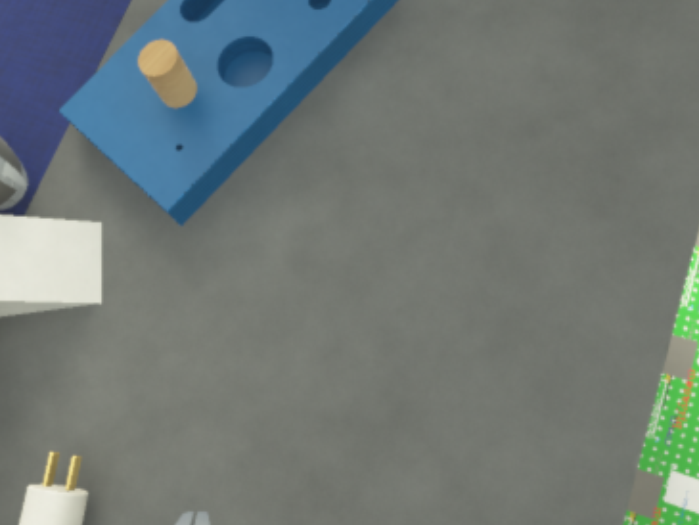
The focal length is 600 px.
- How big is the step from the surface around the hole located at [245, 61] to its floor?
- around 1.3 centimetres
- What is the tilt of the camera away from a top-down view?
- around 19°
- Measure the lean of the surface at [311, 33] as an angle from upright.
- around 90°
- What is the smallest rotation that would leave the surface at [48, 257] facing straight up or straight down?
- around 33°
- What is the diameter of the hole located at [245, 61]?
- around 3.2 centimetres
